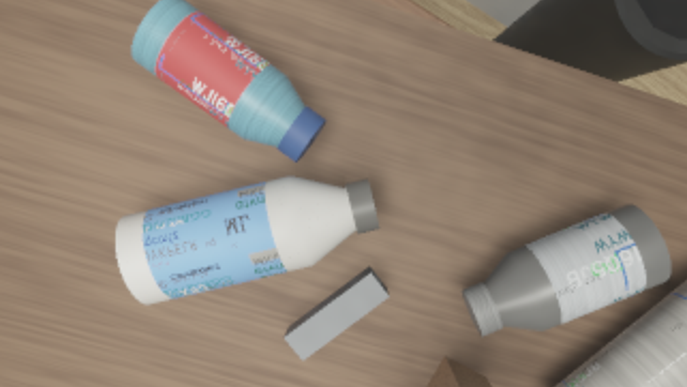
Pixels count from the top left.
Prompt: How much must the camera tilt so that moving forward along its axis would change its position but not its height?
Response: ~86 degrees

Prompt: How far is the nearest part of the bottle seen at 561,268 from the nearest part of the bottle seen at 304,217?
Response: ~2.5 in

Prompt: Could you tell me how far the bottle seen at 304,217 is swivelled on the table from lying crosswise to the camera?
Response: ~14 degrees

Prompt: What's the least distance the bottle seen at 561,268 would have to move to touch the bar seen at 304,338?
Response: ~1.7 in

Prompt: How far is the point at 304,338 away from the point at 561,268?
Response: ~6.1 in

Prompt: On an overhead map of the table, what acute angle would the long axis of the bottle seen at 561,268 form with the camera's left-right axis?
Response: ~23 degrees

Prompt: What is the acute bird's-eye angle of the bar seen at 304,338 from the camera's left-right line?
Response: ~37 degrees

